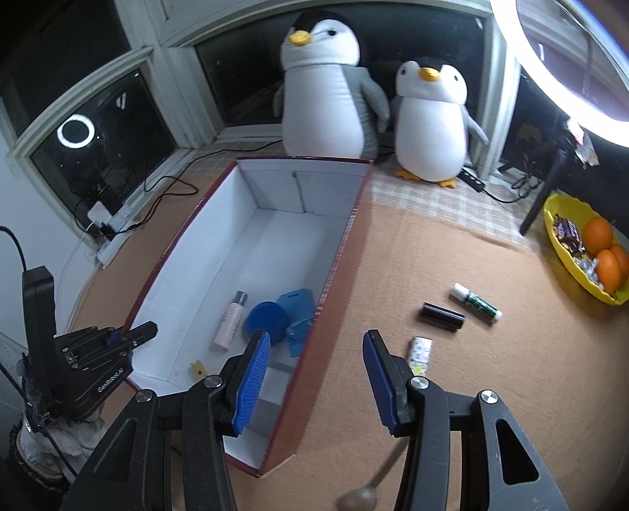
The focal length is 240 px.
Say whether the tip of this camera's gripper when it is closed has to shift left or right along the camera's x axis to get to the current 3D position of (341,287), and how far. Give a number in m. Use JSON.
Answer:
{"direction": "right", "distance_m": 0.021}

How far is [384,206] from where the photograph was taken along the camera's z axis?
344 mm

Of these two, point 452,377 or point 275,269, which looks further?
point 275,269

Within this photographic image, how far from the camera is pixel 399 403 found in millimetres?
67

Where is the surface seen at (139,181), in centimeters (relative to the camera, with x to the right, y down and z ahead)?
(-47.9, -25.0, 49.7)

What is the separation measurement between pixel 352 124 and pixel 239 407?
38.7 cm

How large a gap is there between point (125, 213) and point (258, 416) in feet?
1.69

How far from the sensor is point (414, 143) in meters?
0.31

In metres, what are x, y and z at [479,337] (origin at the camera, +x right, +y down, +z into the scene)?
(0.187, 0.073, 0.224)

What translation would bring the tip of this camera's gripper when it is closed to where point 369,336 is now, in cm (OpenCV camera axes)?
(2.4, -0.7, -2.2)

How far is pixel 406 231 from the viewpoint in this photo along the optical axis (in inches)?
12.39

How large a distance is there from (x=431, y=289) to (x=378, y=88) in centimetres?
31.2

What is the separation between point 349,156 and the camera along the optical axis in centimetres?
36.7

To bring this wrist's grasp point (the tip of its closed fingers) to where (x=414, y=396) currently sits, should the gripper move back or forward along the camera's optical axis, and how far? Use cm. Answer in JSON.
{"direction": "back", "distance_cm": 5.9}

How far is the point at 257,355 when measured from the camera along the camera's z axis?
0.313 feet

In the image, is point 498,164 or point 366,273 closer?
point 366,273

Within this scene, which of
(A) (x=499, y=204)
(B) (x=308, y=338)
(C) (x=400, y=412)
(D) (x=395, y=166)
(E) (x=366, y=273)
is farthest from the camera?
(D) (x=395, y=166)

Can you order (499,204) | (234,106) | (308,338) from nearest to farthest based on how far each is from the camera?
(308,338) → (499,204) → (234,106)

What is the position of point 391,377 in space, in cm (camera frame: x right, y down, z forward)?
(2.7, 3.8, 7.9)

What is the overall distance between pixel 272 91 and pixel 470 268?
857 mm

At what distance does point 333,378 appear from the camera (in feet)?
0.77

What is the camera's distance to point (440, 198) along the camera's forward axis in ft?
1.12

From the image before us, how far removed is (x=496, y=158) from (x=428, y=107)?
18.3cm

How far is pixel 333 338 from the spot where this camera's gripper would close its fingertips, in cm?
10.8

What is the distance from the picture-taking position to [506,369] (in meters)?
0.20

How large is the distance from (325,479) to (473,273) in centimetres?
29.5

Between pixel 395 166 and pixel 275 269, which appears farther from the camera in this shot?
pixel 395 166
